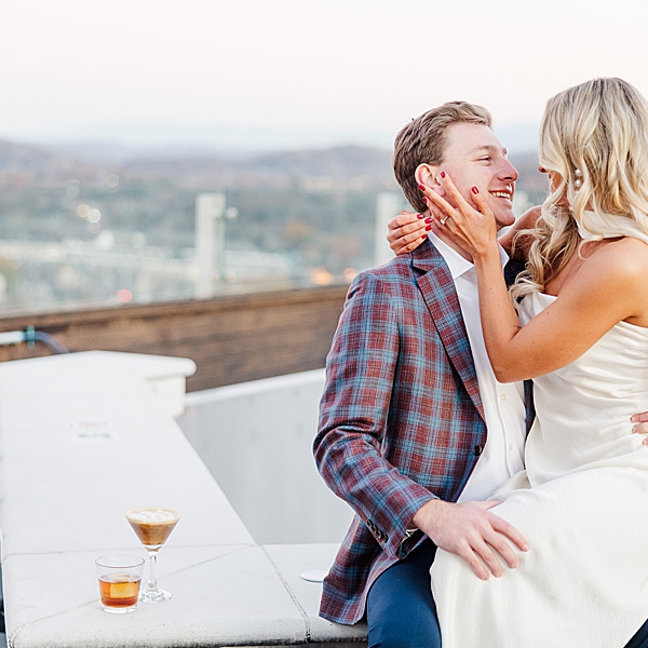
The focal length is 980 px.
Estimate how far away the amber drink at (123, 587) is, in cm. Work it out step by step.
Endpoints: (119, 553), (119, 613)
True span ~ 10.0 cm
Span in pixels = 613 - 553 = 60 px
Distance = focal length * true span / span in pixels = 980 * 10.0 / 60 = 163.3 cm
